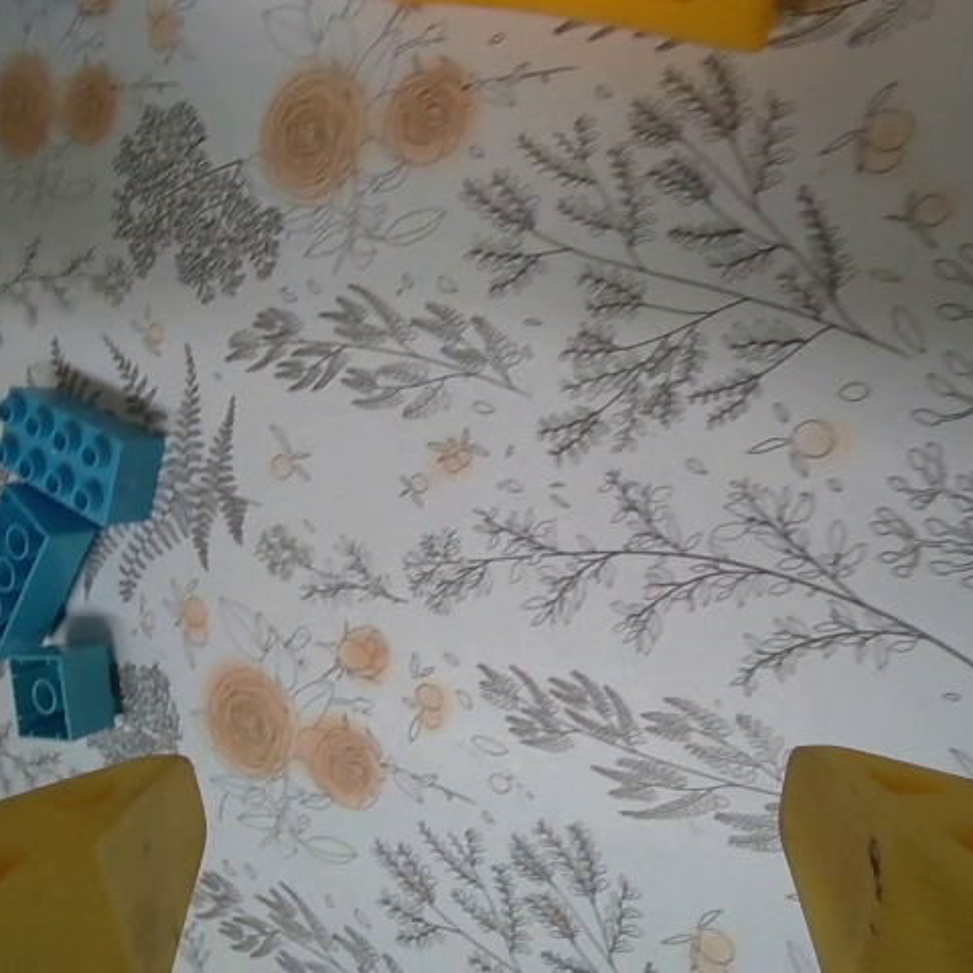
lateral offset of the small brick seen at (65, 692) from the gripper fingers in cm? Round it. 15 centimeters left
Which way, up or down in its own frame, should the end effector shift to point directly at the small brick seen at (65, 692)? Down
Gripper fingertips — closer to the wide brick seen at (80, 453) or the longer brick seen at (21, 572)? The wide brick
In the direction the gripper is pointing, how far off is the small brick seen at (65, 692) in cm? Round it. 16 centimeters
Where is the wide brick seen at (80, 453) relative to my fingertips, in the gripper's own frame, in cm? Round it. 14 centimeters left, 3 centimeters down and 18 centimeters forward
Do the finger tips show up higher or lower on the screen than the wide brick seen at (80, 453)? Lower
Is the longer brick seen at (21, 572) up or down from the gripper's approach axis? Down
